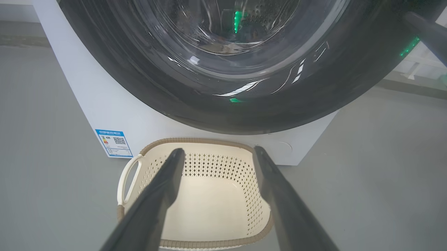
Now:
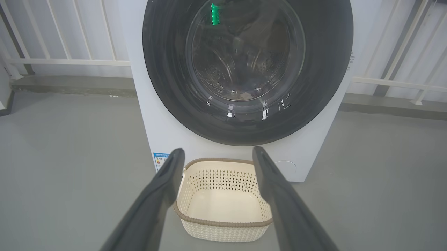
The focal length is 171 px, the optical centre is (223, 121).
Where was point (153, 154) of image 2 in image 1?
[96, 131]
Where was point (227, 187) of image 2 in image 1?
[204, 173]
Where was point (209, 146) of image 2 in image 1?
[178, 122]
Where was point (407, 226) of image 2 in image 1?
[406, 216]
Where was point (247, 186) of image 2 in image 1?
[230, 172]
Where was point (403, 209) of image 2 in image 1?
[401, 195]
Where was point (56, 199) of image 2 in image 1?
out of view
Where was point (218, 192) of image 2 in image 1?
[192, 179]
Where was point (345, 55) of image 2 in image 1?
out of view
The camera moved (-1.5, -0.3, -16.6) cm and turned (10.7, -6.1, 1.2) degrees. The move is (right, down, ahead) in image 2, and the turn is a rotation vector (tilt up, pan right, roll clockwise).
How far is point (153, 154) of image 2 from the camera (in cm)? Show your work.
Match in image 1: (96, 131)
Lens distortion: small
Corrected for the turn = (96, 131) rotated by (-10.7, 6.1, -1.2) degrees = (120, 164)
Parallax in x = 120 - 153 = -33 px
Pixels from centre = 120 - 223 = -103 px
Depth = (focal length * move right - pixels from centre * move ahead) / parallax = (171 * (-1.5) - (-103) * (-16.6)) / (-33) = (-256.5 - 1709.8) / (-33) = -1966.3 / (-33) = 59.6 cm
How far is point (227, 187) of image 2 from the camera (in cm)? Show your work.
Match in image 1: (204, 173)
Lens distortion: small
Corrected for the turn = (204, 173) rotated by (-10.7, 6.1, -1.2) degrees = (223, 210)
Parallax in y = 210 - 187 = 23 px
Pixels from centre = 210 - 121 = 89 px
Depth = (focal length * move down - pixels from centre * move ahead) / parallax = (171 * (-0.3) - 89 * (-16.6)) / 23 = (-51.3 - (-1477.4)) / 23 = 1426.1 / 23 = 62.0 cm
